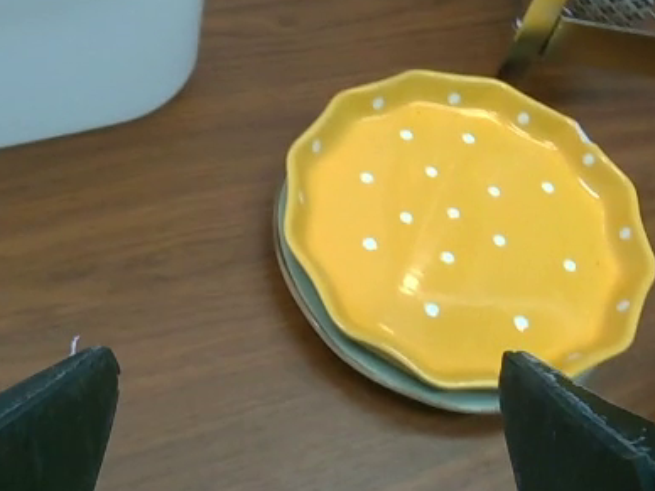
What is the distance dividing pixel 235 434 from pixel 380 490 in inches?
2.76

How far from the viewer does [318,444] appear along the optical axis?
30.0cm

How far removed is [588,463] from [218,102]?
13.44 inches

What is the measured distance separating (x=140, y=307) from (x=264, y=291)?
0.061 m

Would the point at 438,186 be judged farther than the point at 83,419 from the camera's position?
Yes

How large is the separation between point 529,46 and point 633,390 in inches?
8.10

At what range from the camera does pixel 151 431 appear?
29.2 cm

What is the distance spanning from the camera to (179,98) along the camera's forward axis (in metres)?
0.396

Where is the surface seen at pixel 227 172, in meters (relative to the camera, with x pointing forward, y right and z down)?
(0.373, -0.056, -0.041)

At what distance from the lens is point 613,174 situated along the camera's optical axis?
1.193ft

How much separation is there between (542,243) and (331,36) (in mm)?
205

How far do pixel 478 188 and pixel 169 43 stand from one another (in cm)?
18.0

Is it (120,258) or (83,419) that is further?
(120,258)

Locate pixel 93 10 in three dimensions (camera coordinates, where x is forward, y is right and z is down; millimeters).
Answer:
(288, -101, -102)

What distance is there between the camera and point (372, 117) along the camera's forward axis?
375mm

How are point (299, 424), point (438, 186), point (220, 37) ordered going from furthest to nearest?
point (220, 37)
point (438, 186)
point (299, 424)

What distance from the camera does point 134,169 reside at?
0.363 m

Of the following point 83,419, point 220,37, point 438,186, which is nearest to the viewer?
point 83,419

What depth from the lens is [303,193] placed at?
334 mm

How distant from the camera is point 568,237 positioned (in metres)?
0.353

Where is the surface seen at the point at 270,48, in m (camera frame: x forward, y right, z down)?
(0.431, -0.037, -0.129)

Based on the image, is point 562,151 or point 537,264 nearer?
point 537,264

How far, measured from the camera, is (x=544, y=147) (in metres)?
0.384
